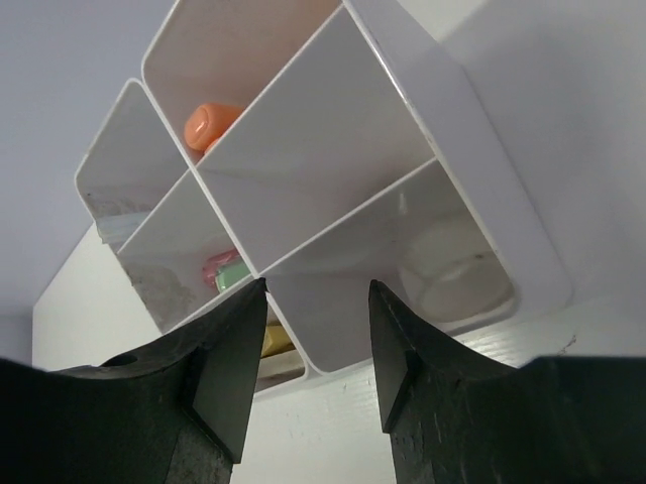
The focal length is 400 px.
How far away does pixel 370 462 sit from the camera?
0.748 feet

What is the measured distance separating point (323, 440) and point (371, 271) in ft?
0.413

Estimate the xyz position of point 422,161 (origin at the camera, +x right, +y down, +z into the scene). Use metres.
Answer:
(0.050, -0.043, 0.219)

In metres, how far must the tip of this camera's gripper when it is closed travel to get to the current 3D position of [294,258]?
0.019

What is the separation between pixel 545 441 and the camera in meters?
0.033

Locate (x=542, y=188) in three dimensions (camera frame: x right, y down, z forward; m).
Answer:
(0.097, -0.024, 0.182)

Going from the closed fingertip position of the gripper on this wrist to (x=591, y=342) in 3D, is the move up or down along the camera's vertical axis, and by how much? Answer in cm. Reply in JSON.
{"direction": "down", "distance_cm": 2.3}

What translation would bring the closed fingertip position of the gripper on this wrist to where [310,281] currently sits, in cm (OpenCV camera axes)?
(-0.4, 0.1, 3.4)

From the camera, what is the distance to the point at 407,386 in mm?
74

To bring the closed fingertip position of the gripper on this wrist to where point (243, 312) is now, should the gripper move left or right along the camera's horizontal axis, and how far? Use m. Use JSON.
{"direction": "left", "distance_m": 0.019}

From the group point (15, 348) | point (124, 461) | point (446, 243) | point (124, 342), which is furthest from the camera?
point (15, 348)

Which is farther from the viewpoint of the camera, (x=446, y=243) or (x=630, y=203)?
(x=446, y=243)

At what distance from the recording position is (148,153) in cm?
22.5

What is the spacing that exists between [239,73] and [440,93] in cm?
9.7

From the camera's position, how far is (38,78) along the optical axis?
38.6cm

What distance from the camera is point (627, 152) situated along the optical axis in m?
0.161

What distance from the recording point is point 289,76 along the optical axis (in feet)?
0.457

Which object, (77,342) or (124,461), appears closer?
(124,461)

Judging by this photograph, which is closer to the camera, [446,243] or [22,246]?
[446,243]

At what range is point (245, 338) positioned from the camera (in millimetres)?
114

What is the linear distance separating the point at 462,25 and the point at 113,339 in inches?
21.05

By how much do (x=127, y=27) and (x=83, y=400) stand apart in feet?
1.371

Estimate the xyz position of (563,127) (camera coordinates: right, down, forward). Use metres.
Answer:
(0.105, -0.051, 0.178)

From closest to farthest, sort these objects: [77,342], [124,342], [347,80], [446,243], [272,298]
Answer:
[347,80] < [272,298] < [446,243] < [124,342] < [77,342]

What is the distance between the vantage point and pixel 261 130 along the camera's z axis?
0.162 meters

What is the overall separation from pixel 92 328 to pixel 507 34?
632 millimetres

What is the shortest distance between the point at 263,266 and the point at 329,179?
0.063 m
